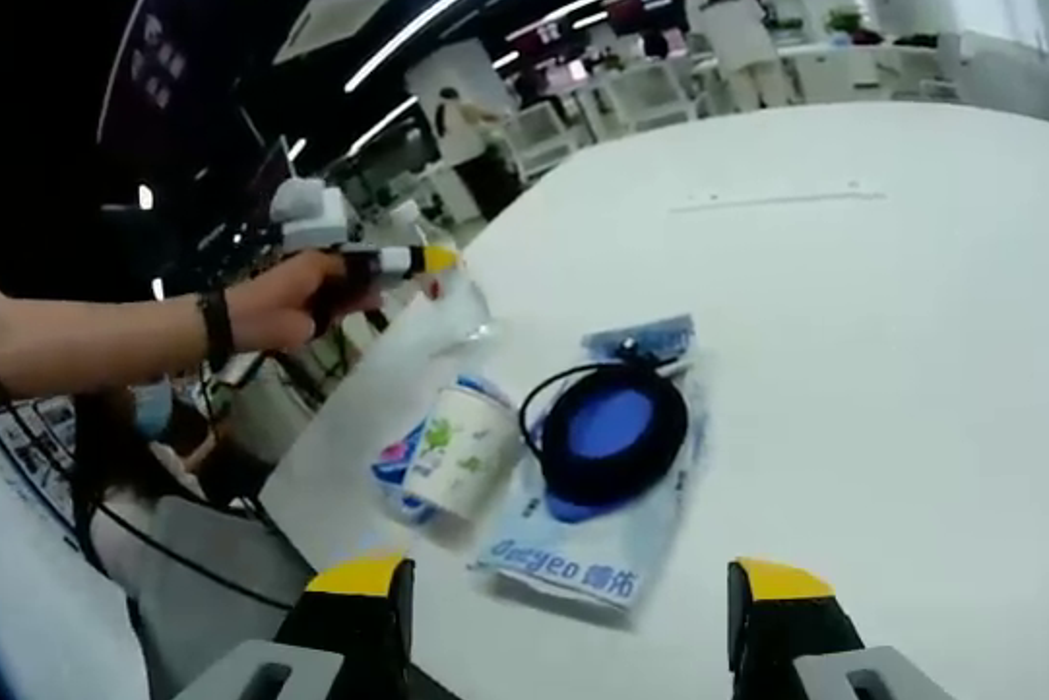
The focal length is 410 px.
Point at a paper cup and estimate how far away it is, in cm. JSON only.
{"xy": [470, 433], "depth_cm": 27.5}
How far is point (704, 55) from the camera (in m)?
2.253
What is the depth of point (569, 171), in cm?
94.9
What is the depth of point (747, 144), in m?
0.615
